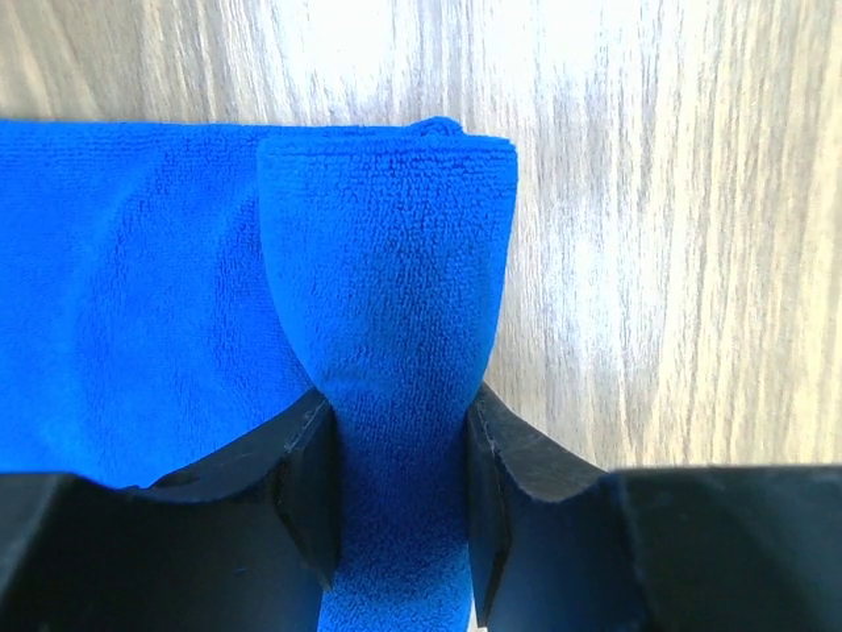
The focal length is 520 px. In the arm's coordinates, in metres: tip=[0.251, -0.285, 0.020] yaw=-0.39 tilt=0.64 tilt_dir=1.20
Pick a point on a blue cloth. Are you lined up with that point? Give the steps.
Blue cloth: at (198, 273)
Spot straight below the gripper: (404, 379)
Offset right in the picture ≈ -0.057 m
Offset up in the picture ≈ 0.032 m
Picture right, in the arm's axes = (cos(yaw), sin(yaw)) = (cos(-0.39), sin(-0.39)) = (0.925, -0.380)
Picture up, in the arm's axes = (-sin(yaw), cos(yaw)) = (0.380, 0.925)
Move = offset right × picture right + offset up × picture up = -0.057 × (0.925, -0.380) + 0.032 × (0.380, 0.925) = (-0.041, 0.051) m
Target = tip + move = (0.251, -0.285) + (-0.041, 0.051) = (0.210, -0.234) m
Distance to move = √((-0.041)² + 0.051²) = 0.065 m
Lined up (within 0.02 m)? 0.065 ≥ 0.02, so no
